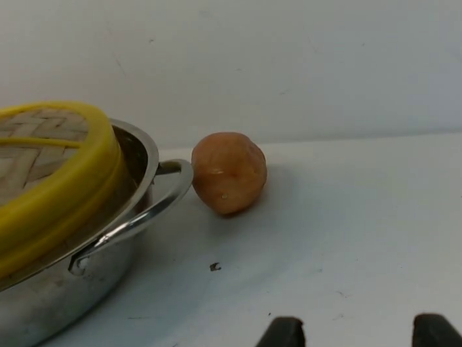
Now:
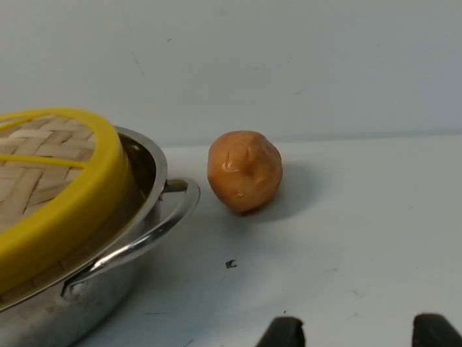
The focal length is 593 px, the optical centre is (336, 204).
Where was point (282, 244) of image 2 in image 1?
[266, 245]
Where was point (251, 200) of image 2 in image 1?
[235, 202]
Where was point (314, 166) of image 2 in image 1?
[299, 167]
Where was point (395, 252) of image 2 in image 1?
[380, 251]
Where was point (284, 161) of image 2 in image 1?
[268, 162]
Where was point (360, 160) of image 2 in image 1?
[344, 160]
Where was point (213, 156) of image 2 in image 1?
[196, 158]
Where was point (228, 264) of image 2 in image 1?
[212, 266]
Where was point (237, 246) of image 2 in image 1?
[221, 248]
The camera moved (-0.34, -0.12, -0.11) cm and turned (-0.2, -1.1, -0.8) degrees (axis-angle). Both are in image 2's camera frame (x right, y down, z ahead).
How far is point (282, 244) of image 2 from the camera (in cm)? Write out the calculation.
In image 1: (266, 245)
Lens distortion: small
With the camera's turn undone = (266, 245) rotated by (0.2, 1.1, 0.8) degrees = (277, 242)
Parallax in x = 277 - 282 = -5 px, too small to triangulate
Depth by eye ~ 45.9 cm
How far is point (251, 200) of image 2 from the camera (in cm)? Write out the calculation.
In image 1: (235, 202)
Lens distortion: small
With the camera's turn undone = (235, 202) rotated by (0.2, 1.1, 0.8) degrees = (247, 199)
Parallax in x = 247 - 251 = -4 px, too small to triangulate
Depth by eye ~ 47.7 cm
